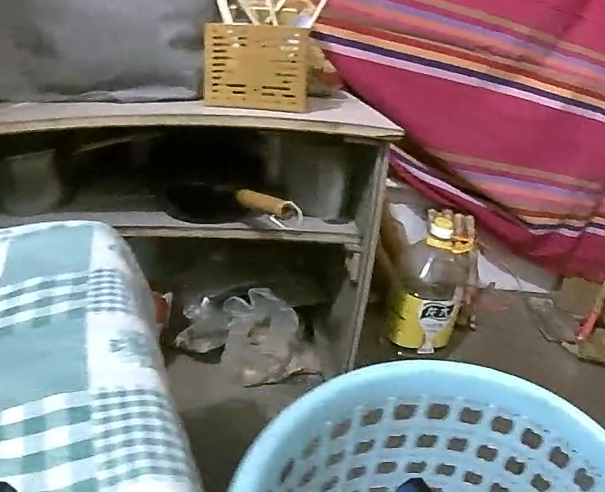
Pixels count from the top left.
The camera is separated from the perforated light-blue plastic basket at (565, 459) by 26.3 cm.
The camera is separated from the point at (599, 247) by 133.0 cm.
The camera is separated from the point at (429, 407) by 28.8 cm.
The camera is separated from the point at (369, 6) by 95.7 cm.
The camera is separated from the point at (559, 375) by 114.7 cm.
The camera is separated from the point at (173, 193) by 81.2 cm.
